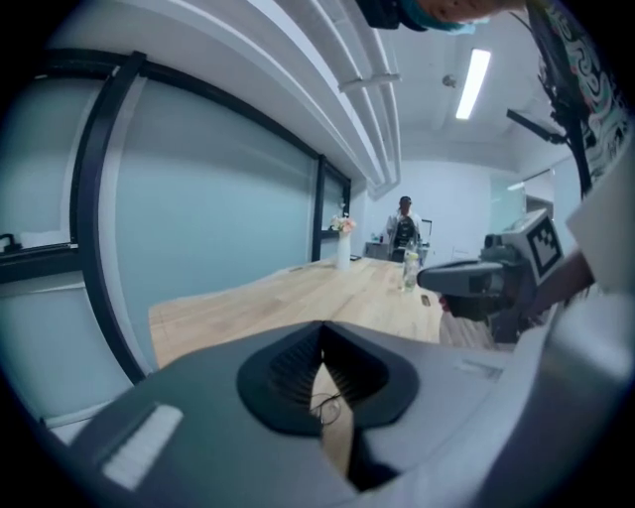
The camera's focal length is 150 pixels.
Please tell me the depth of the spot at pixel <394, 204> as seen from the camera.
Answer: 3.07 meters
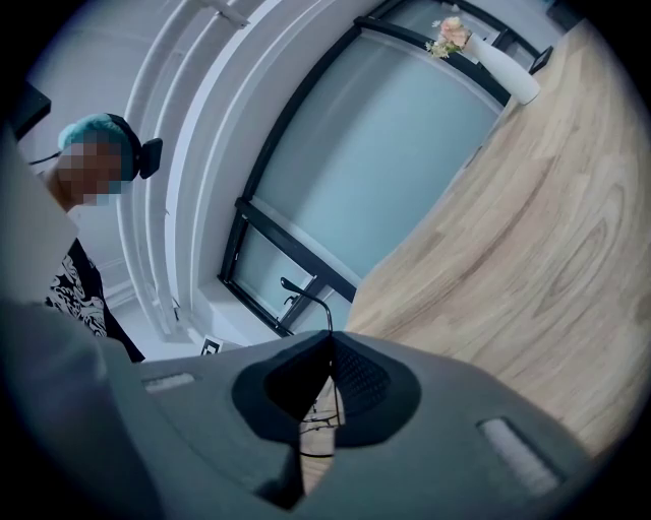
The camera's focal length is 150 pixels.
Please tell me the depth of the spot at pixel <204, 142> as seen from the camera.
Answer: 0.71 meters
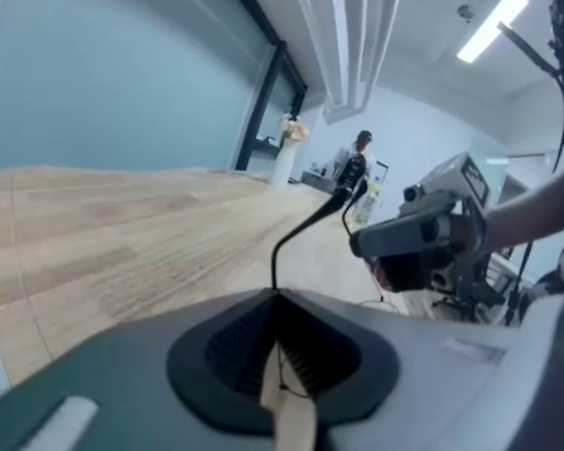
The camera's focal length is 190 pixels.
Please tell me the depth of the spot at pixel <143, 230> as seen from the camera.
Answer: 0.24 meters
